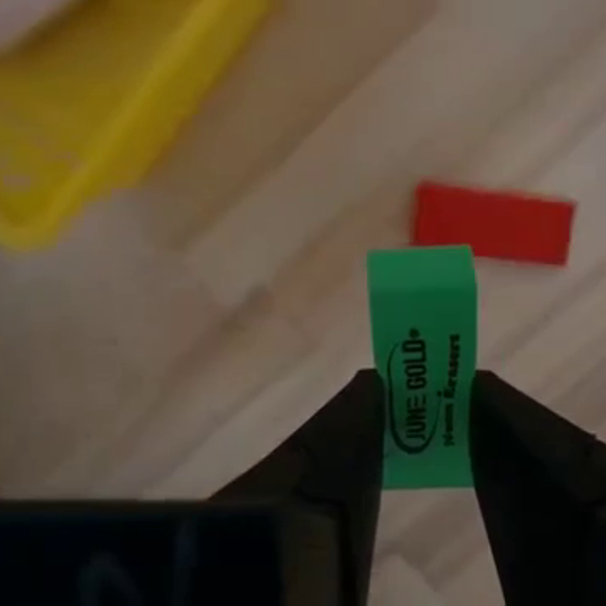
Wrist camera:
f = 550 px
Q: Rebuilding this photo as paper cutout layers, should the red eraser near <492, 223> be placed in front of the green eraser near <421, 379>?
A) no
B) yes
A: A)
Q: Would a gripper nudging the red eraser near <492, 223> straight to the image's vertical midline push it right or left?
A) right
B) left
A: B)
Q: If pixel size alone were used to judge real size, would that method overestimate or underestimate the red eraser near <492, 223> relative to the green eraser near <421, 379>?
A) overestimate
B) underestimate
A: B)
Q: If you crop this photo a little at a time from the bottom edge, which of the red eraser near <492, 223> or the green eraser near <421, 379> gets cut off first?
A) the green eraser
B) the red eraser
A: A)
